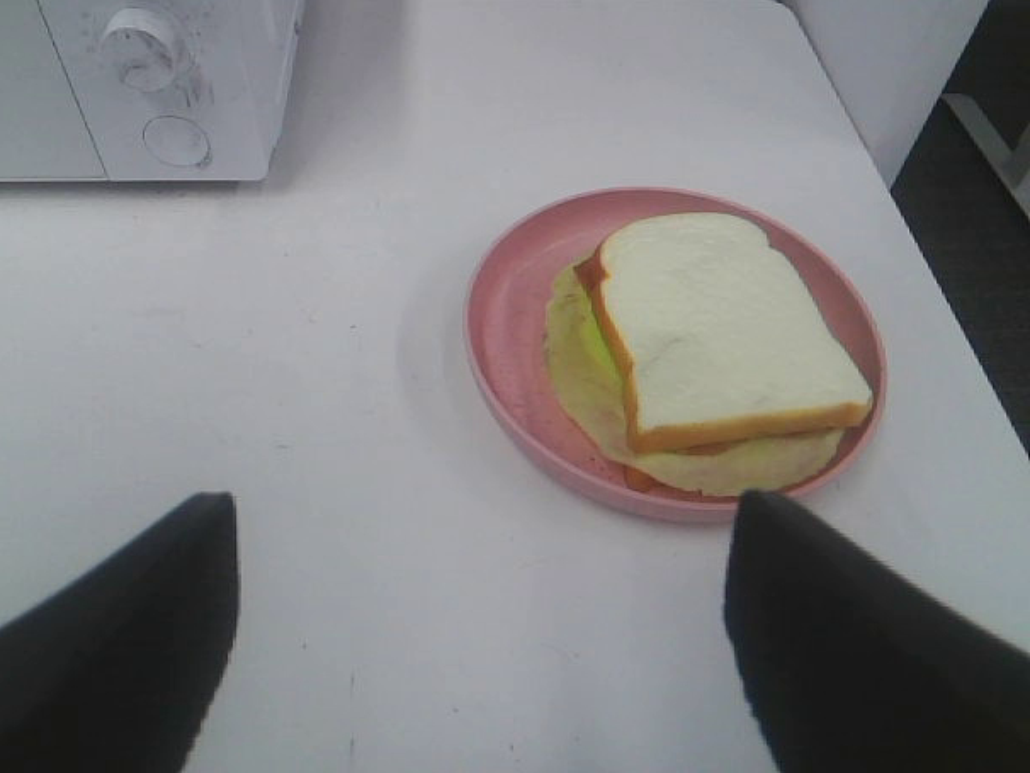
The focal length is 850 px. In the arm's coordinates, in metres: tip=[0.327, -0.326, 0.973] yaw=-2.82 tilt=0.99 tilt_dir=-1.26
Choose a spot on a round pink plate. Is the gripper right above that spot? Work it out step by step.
Round pink plate: at (503, 321)
Spot straight below the gripper: below the picture
Offset right in the picture ≈ 0.021 m
Offset up in the picture ≈ 0.227 m
Picture right, in the arm's axes = (cos(yaw), sin(yaw)) = (cos(-2.82), sin(-2.82)) = (-0.949, -0.316)
Picture up, in the arm's axes = (-sin(yaw), cos(yaw)) = (0.316, -0.949)
Move = offset right * picture right + offset up * picture up = 0.021 * (-0.949, -0.316) + 0.227 * (0.316, -0.949) = (0.052, -0.222) m
New position = tip + move = (0.327, -0.326) + (0.052, -0.222) = (0.379, -0.548) m
Length of the move = sqrt(0.052^2 + (-0.222)^2) = 0.228 m
Lined up (within 0.02 m)? 0.228 >= 0.02, so no
